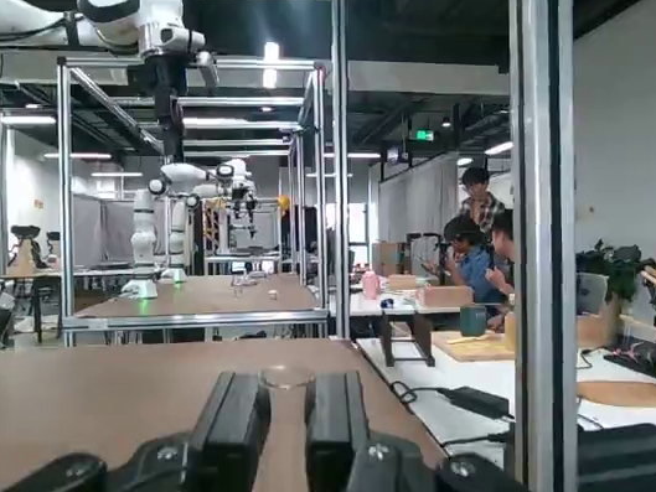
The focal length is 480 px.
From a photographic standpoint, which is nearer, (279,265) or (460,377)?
(460,377)

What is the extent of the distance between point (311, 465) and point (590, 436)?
69.8cm

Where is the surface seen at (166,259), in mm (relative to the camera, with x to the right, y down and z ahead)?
(-1267, 107, 3748)

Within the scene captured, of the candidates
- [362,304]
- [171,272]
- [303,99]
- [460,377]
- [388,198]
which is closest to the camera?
[460,377]

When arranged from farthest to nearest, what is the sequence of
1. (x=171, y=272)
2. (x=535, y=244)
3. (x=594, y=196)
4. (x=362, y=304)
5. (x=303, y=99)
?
(x=594, y=196) → (x=171, y=272) → (x=303, y=99) → (x=362, y=304) → (x=535, y=244)

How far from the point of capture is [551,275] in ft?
1.388

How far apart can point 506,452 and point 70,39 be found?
108.7cm

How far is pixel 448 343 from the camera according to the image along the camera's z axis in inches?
57.67

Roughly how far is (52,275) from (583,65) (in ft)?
18.671

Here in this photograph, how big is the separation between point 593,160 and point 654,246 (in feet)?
3.510

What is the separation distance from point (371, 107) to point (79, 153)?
11.929 feet

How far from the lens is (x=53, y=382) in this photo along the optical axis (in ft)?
3.741

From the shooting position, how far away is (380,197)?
626.6cm

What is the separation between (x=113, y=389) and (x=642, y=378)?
1.232m

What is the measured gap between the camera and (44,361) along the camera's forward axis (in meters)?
1.359

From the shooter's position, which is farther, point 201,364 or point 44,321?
point 44,321

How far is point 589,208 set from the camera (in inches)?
184.64

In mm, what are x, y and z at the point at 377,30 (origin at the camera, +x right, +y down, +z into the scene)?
(507, -2210, 4914)

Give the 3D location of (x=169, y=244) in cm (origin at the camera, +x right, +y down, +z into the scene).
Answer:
(-122.6, -0.9, 368.4)

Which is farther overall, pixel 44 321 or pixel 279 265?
pixel 279 265

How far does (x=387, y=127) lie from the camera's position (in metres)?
6.296

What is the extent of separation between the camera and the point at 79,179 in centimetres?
558.7

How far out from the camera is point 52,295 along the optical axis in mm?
4827
